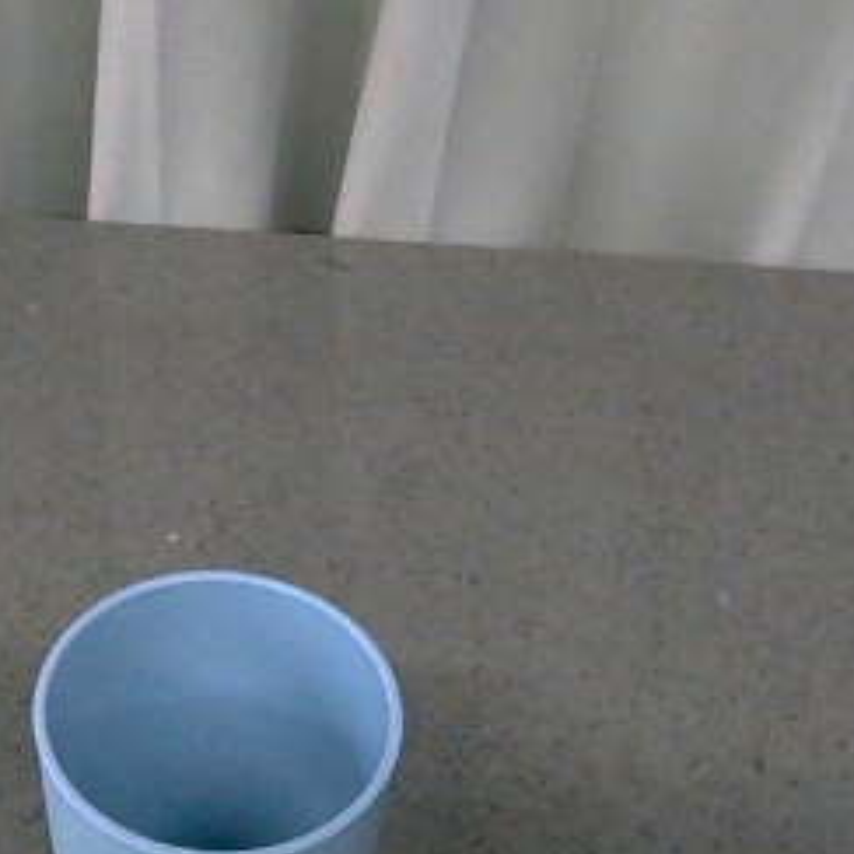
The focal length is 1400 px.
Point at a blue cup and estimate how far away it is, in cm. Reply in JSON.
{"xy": [218, 715], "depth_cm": 34.8}
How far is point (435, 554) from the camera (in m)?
0.48
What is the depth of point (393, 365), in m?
0.59
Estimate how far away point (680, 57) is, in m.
0.61
